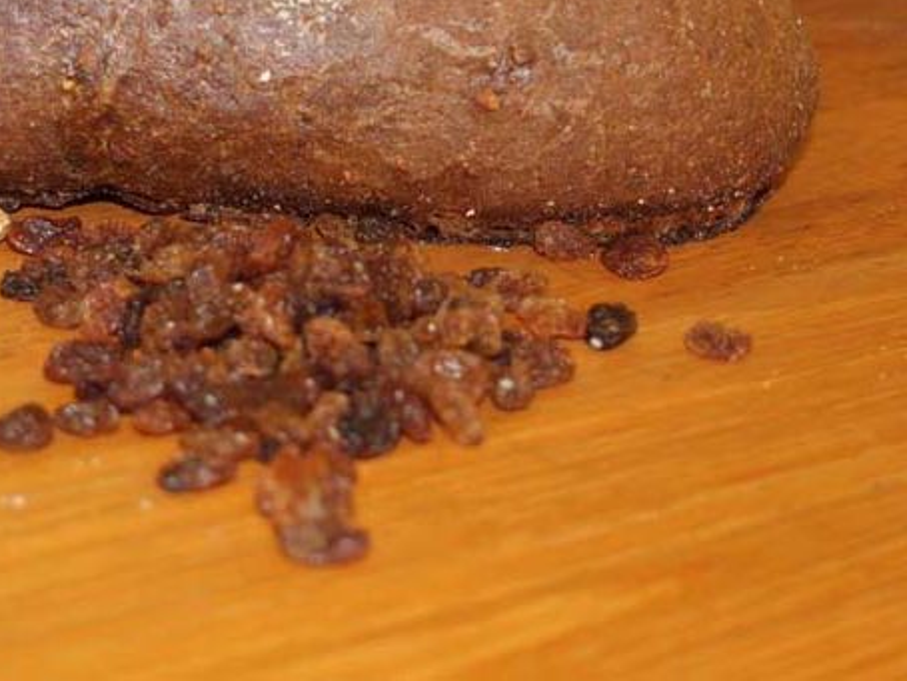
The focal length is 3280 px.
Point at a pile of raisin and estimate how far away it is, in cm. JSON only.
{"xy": [276, 354], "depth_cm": 59.8}
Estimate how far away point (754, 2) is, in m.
0.67
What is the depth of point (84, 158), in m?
0.66
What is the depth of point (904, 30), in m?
0.79
